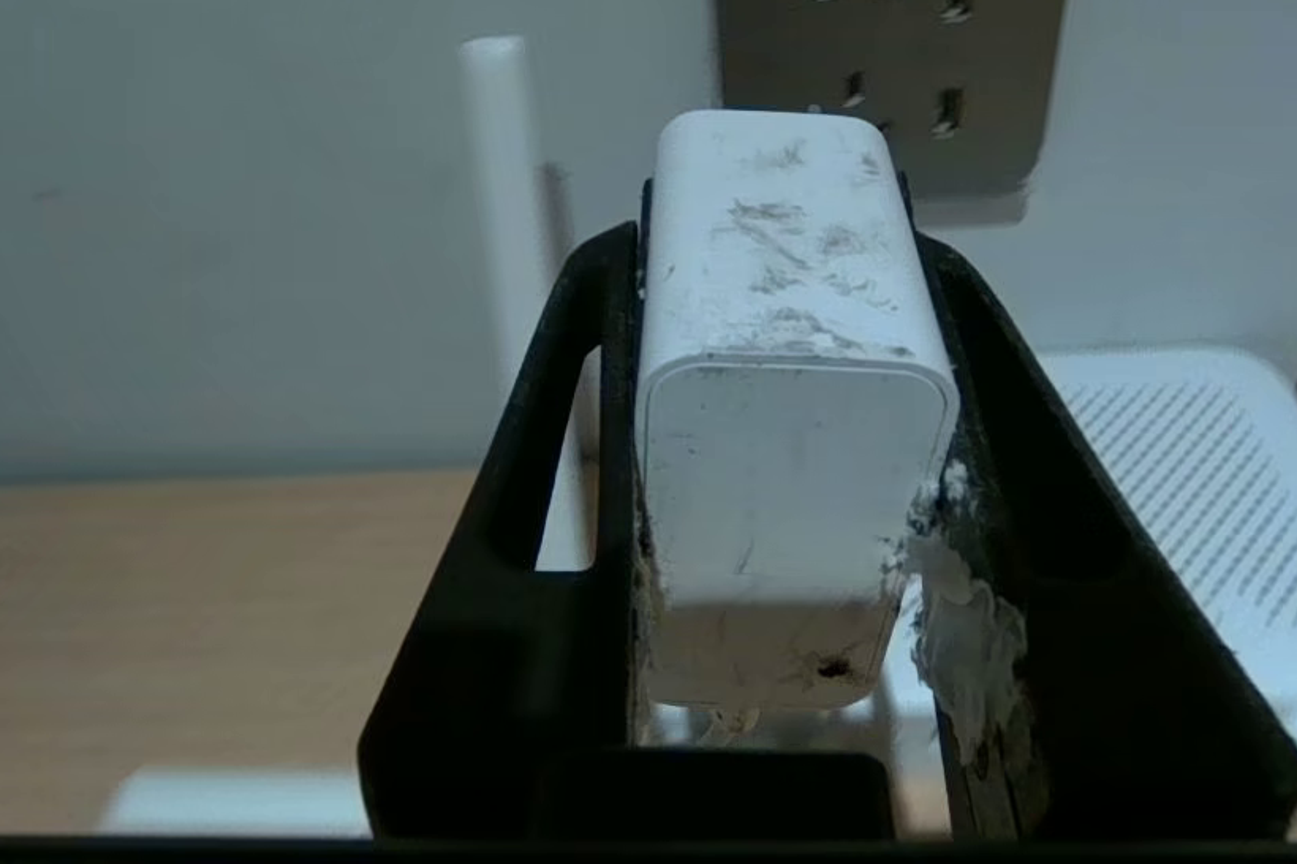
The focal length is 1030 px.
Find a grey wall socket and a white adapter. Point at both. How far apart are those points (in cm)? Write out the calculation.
Grey wall socket: pixel (896, 24), depth ≈ 24.4 cm
White adapter: pixel (785, 390), depth ≈ 8.8 cm
Difference in the image plane ≈ 8.6 cm
Depth difference = 24.4 − 8.8 = 15.6 cm
Distance = √(difference in the image plane² + depth difference²) = √(8.6² + 15.6²) = 17.8 cm
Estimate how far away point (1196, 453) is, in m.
0.302
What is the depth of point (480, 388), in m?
0.337
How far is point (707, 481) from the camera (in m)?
0.094
